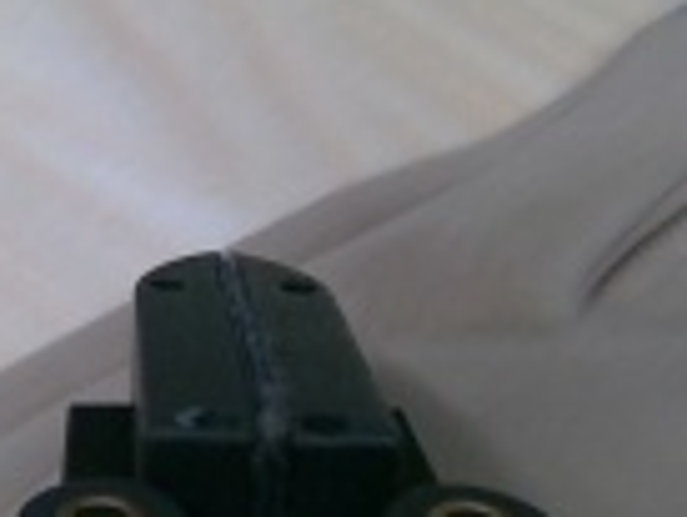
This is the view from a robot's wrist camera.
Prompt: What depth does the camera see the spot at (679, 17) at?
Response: about 0.183 metres

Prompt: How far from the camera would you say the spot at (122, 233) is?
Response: about 0.155 metres

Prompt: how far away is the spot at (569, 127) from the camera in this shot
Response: about 0.170 metres

